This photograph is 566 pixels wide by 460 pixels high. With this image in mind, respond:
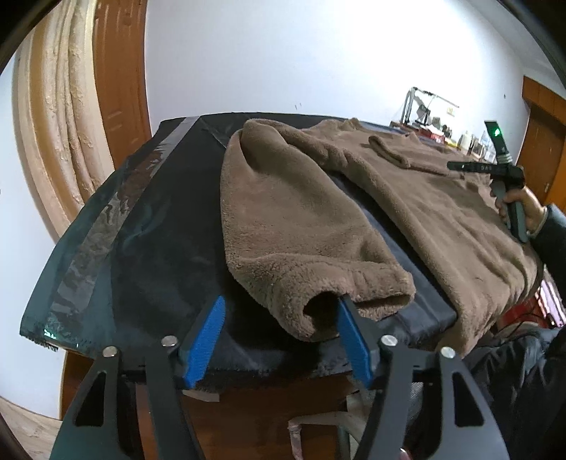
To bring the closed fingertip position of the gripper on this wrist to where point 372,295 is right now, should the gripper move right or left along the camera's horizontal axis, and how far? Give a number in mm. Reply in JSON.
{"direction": "right", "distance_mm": 51}

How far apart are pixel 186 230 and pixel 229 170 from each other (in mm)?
77

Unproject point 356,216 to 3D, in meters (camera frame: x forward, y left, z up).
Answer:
(0.169, -0.062, 0.020)

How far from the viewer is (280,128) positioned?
265mm

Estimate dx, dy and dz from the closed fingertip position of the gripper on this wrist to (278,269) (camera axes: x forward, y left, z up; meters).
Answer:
(-0.019, 0.001, 0.020)

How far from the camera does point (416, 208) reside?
21.2 cm

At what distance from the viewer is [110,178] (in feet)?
0.791

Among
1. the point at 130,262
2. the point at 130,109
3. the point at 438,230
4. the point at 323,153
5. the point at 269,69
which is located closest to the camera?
the point at 130,262

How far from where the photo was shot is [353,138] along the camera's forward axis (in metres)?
0.383

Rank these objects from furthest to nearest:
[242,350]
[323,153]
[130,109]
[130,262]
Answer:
1. [130,109]
2. [323,153]
3. [130,262]
4. [242,350]

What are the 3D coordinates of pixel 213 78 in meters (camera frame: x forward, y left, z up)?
(1.296, 0.527, 1.275)

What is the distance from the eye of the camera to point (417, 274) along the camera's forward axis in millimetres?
153

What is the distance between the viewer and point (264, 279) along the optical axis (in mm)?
114

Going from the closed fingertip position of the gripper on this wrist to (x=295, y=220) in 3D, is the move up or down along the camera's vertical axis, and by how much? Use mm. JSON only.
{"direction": "up", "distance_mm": 50}

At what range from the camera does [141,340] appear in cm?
9.8

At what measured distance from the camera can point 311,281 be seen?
10.1 centimetres

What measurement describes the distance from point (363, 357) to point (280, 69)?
6.139 feet

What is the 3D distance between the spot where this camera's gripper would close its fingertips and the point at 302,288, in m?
0.036

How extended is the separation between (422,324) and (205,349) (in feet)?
0.448

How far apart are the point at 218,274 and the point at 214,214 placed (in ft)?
0.222

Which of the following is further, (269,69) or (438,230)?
(269,69)

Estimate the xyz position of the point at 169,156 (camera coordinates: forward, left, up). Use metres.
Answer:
(0.288, 0.171, 0.130)

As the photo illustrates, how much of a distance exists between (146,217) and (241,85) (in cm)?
171.0

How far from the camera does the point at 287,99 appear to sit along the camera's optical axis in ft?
4.969

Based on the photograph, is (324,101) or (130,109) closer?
(130,109)
